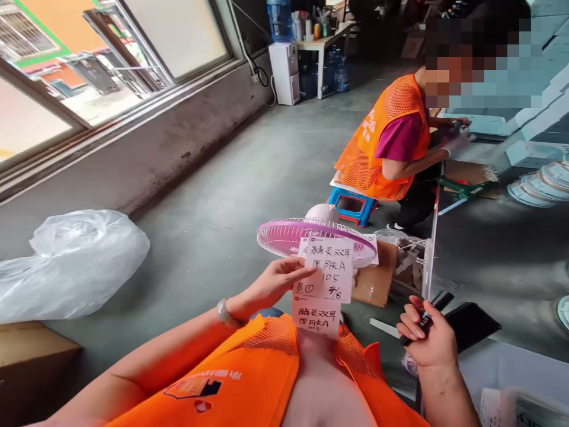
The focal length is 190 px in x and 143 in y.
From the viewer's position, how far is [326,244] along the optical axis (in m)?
0.318

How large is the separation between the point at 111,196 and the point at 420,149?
2.467m

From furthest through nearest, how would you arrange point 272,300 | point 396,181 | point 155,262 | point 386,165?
point 155,262, point 396,181, point 386,165, point 272,300

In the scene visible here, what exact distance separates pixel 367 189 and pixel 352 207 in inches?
29.73

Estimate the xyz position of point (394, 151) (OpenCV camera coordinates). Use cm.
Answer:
(38.2, -28.1, 62.2)

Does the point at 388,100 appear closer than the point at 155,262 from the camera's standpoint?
Yes

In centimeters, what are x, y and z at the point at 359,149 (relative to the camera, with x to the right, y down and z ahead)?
(34.4, -38.4, 83.7)

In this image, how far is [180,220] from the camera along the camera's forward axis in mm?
1905

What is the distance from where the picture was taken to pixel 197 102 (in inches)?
80.25

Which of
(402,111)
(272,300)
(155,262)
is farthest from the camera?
(155,262)

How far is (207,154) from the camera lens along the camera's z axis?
2.425m

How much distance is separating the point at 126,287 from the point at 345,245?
1.773 meters

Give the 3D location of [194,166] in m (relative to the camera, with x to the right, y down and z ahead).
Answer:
(-1.049, -0.740, 2.336)

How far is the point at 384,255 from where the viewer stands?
2.721ft

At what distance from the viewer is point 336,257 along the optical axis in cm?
30.5

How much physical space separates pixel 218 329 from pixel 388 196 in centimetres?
102.3

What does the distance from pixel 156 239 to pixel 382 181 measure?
1897 millimetres

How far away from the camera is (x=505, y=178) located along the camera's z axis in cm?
69.9

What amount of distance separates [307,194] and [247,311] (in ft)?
5.113

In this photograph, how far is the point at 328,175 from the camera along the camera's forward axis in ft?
5.932

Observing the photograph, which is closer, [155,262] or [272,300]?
[272,300]

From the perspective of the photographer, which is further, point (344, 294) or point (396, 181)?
point (396, 181)

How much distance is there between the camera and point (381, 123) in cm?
61.8
